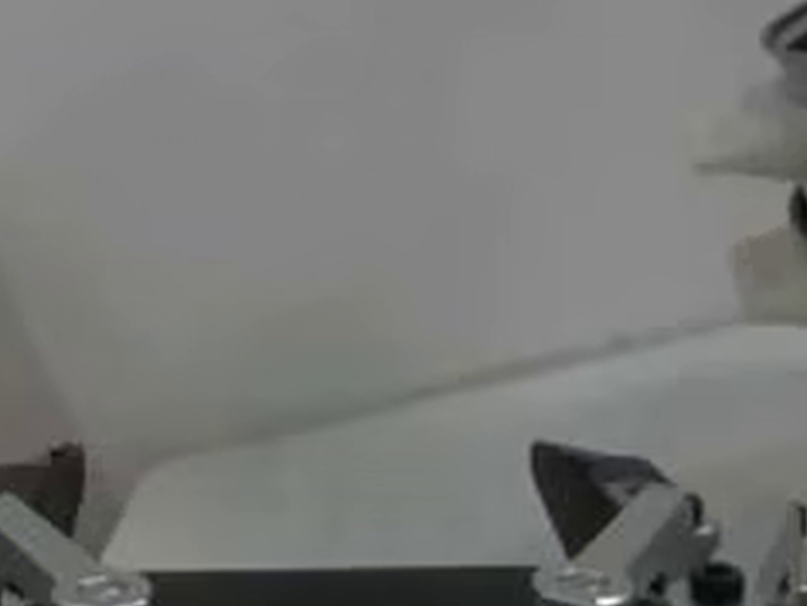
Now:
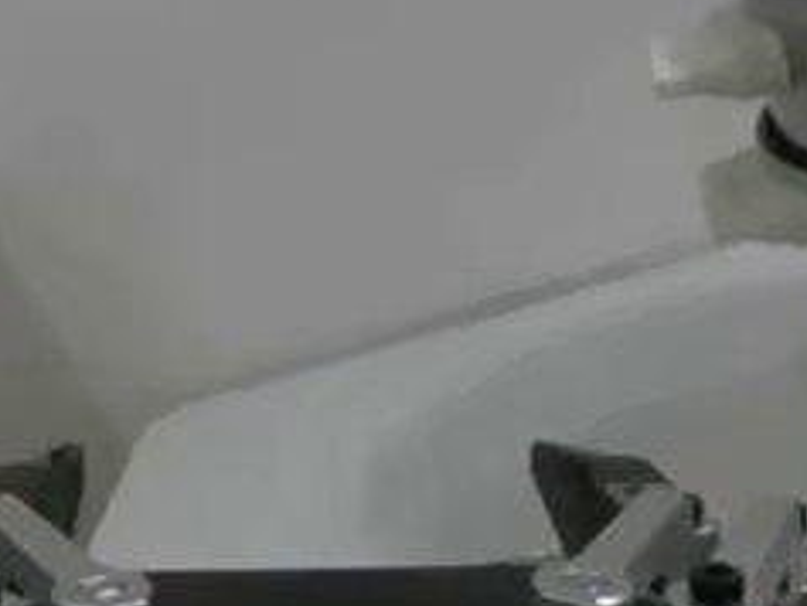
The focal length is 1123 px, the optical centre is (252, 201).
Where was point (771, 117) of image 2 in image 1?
[804, 199]
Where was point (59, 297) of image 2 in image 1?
[60, 339]
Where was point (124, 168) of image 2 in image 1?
[134, 212]
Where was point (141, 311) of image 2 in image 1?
[142, 357]
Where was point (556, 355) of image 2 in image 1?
[565, 425]
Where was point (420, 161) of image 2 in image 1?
[433, 221]
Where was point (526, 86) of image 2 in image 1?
[543, 152]
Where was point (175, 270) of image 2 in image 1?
[180, 318]
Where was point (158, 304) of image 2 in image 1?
[160, 351]
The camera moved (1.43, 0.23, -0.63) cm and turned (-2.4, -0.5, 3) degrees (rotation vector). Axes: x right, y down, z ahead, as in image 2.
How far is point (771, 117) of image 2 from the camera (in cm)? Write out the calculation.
In image 1: (804, 199)
Lens distortion: small
Without the rotation = (804, 199) rotated by (2.4, 0.5, -3) degrees = (815, 123)
Shift in x = 815 - 771 = 44 px
Pixels from centre = 815 - 252 = 563 px
Depth = (focal length * move right - pixels from centre * move ahead) / shift = (1123 * 1.43 - 563 * (-0.63)) / 44 = (1605.89 - (-354.69)) / 44 = 1960.58 / 44 = 44.6 cm
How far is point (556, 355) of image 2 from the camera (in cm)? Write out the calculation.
In image 1: (565, 425)
Lens distortion: small
Without the rotation = (565, 425) rotated by (2.4, 0.5, -3) degrees = (583, 360)
Shift in x = 583 - 556 = 27 px
Pixels from centre = 583 - 252 = 331 px
Depth = (focal length * move right - pixels from centre * move ahead) / shift = (1123 * 1.43 - 331 * (-0.63)) / 27 = (1605.89 - (-208.53)) / 27 = 1814.42 / 27 = 67.2 cm
